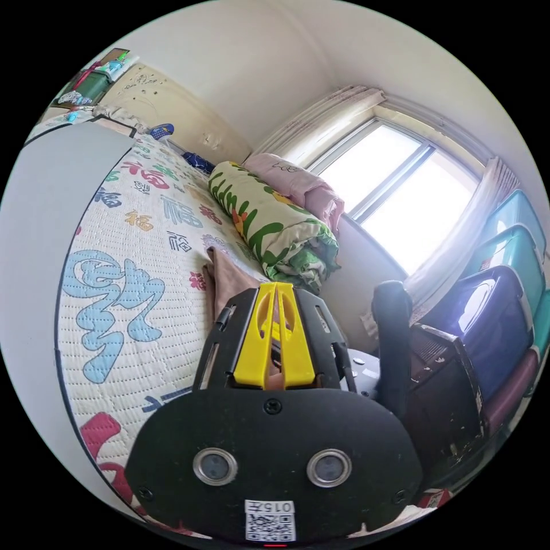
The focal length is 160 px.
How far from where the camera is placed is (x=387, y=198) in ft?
4.253

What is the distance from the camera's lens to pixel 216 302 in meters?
0.313

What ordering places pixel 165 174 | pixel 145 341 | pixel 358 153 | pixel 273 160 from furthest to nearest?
pixel 358 153 → pixel 273 160 → pixel 165 174 → pixel 145 341

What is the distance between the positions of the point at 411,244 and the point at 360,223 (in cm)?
54.0

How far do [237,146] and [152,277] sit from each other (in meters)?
2.543

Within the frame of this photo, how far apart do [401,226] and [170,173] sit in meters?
1.887

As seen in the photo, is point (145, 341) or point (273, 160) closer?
point (145, 341)

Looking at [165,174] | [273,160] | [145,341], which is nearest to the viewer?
[145,341]

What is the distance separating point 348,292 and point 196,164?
1960 mm

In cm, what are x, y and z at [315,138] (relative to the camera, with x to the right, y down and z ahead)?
(45.3, -165.8, 141.8)

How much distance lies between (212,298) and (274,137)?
2.325m

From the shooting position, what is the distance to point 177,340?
0.203m

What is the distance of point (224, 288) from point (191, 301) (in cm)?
8.3

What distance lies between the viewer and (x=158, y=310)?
21.0 cm

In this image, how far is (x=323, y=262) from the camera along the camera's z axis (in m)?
0.980

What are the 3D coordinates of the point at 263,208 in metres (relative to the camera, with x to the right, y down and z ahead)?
(-0.065, -0.347, 0.734)

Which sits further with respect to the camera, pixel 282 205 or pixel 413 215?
pixel 413 215

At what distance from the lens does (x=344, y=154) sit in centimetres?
161.1

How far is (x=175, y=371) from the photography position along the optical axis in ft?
0.549

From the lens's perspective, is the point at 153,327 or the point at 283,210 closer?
the point at 153,327

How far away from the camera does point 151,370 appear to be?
0.143 meters

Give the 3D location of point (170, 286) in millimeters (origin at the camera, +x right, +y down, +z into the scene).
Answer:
(-197, 11, 260)

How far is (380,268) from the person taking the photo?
1.061 meters
